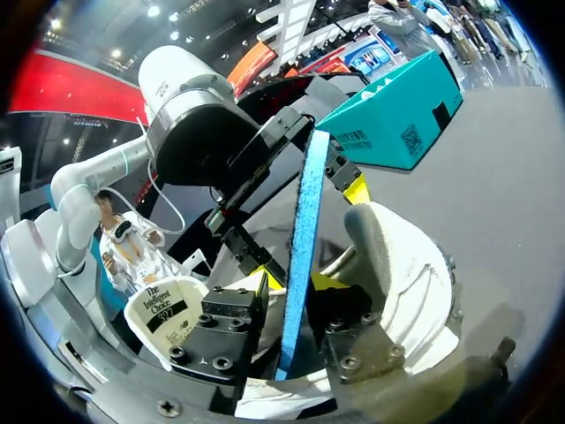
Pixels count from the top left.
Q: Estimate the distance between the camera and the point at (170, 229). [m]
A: Approx. 2.474 metres.
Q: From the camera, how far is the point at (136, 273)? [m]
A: Approx. 0.845 metres.
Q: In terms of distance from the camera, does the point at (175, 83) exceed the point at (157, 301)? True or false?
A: True.
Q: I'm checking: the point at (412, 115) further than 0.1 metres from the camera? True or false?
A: True.
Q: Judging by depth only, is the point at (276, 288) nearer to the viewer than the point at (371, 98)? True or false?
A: True.
